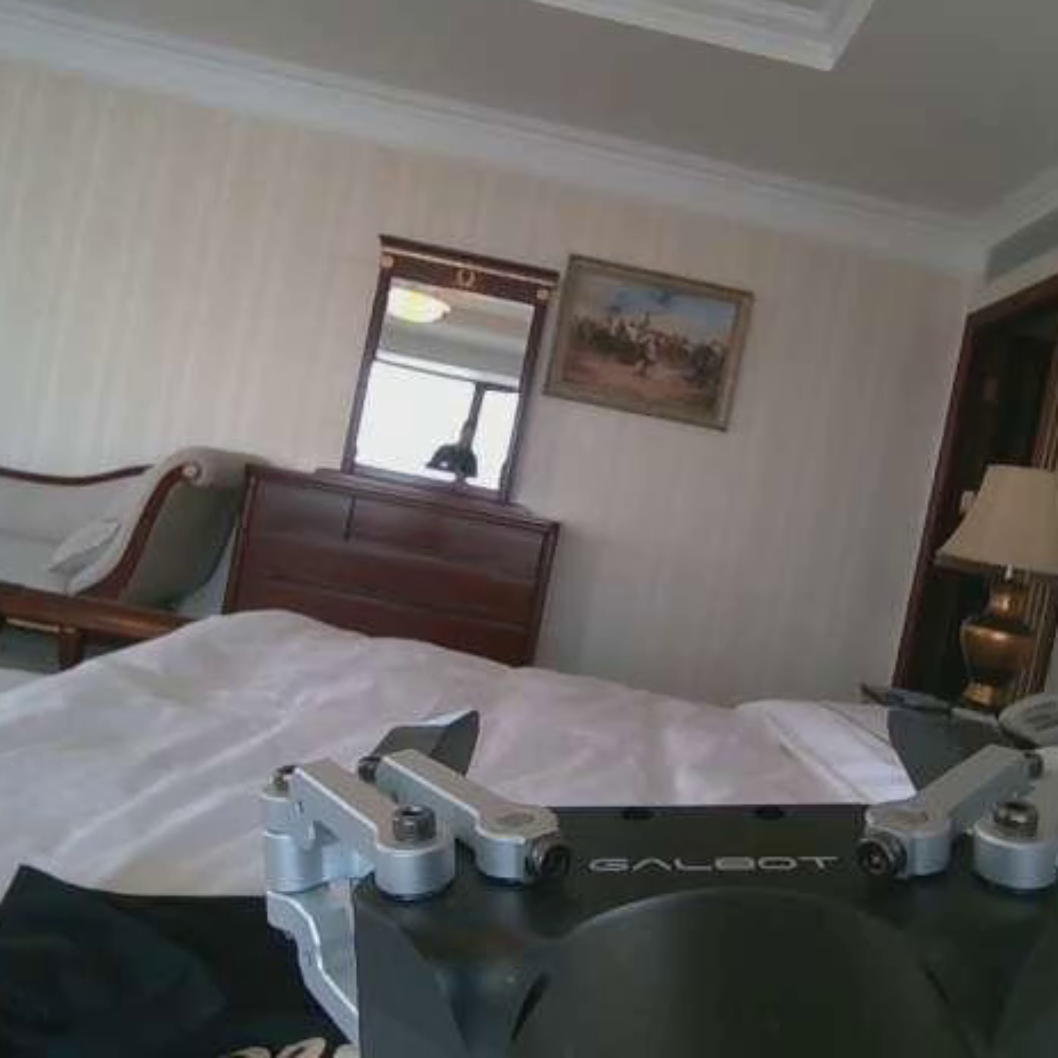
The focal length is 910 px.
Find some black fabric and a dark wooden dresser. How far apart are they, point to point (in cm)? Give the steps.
Black fabric: pixel (76, 972), depth ≈ 49.4 cm
Dark wooden dresser: pixel (355, 554), depth ≈ 317.7 cm
Offset across the image ≈ 69.2 cm
Depth offset = 317.7 - 49.4 = 268.3 cm
Total distance = sqrt(offset across the image^2 + depth offset^2) = sqrt(69.2^2 + 268.3^2) = 277.1 cm
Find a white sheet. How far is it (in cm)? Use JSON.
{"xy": [108, 773], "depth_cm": 88.2}
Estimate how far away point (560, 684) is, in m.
1.710
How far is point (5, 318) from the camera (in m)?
3.460
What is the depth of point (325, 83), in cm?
351.4
